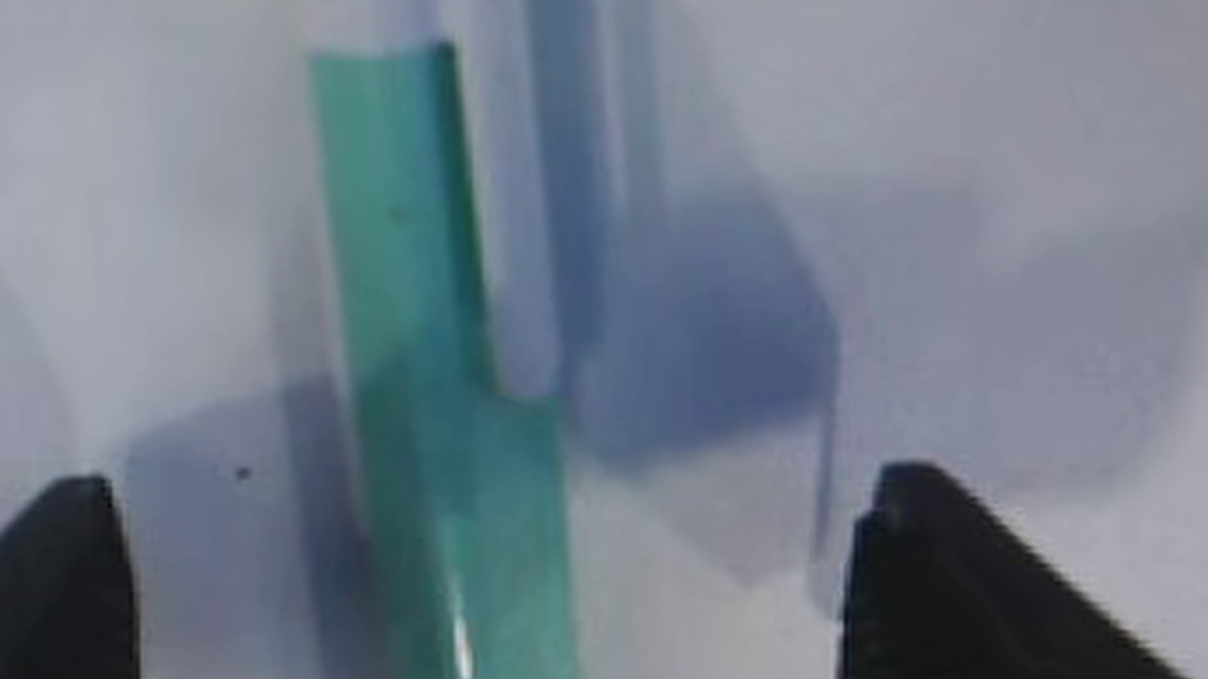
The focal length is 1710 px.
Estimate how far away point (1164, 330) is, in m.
0.123
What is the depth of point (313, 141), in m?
0.115
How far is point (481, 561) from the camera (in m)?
0.115
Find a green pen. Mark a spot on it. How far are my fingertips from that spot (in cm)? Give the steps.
Where the fingertips would meet: pixel (484, 521), depth ~ 12.1 cm
Green pen: pixel (418, 50), depth ~ 10.2 cm
Forward = object depth - fingertip depth = 10.2 - 12.1 = -1.9 cm
Right of the fingertips ~ -0.4 cm
Down from the fingertips ~ -3.2 cm
Total distance = sqrt(forward**2 + right**2 + down**2) = sqrt((-1.9)**2 + (-0.4)**2 + (-3.2)**2) = 3.7 cm
